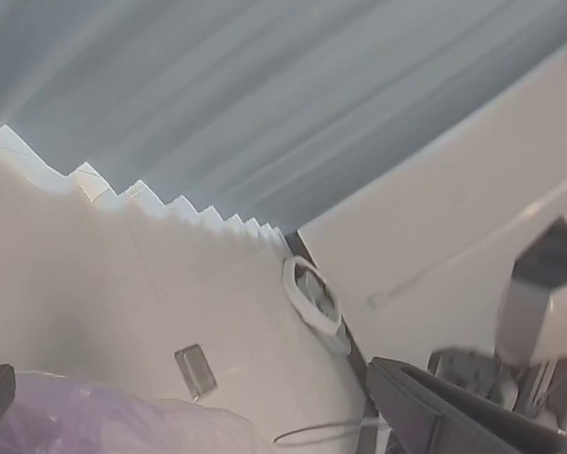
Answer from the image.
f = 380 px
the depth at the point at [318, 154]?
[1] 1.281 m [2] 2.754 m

[1]

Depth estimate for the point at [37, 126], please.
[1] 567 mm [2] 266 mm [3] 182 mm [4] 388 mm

[1]

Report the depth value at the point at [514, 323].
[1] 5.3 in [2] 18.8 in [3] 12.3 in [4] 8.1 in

[3]

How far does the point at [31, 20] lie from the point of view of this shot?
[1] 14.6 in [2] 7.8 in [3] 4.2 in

[1]

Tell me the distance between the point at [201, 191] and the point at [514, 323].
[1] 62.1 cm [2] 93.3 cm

[2]

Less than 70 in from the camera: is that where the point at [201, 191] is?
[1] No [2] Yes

[2]

